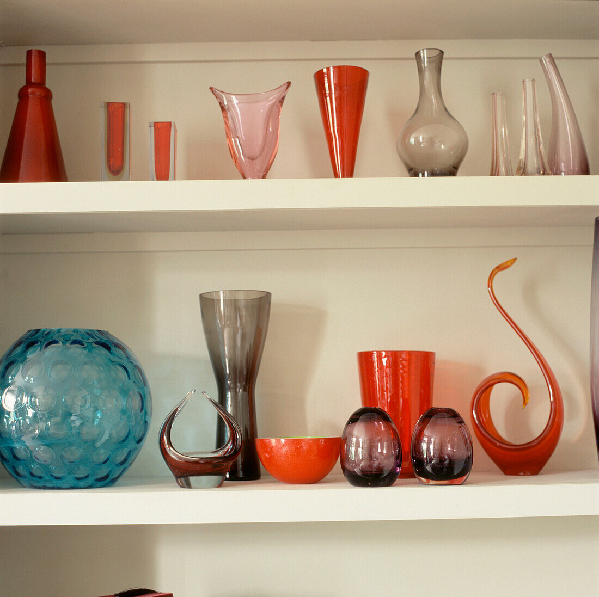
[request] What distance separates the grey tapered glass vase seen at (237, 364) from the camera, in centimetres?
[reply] ~159.5 cm
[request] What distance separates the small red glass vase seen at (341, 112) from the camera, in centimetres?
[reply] ~156.2 cm
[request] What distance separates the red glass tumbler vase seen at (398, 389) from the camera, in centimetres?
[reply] ~157.9 cm
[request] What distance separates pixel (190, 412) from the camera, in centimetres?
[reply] ~169.4 cm
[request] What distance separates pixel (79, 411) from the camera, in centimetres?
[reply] ~146.5 cm
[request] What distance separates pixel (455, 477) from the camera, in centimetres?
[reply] ~145.6 cm
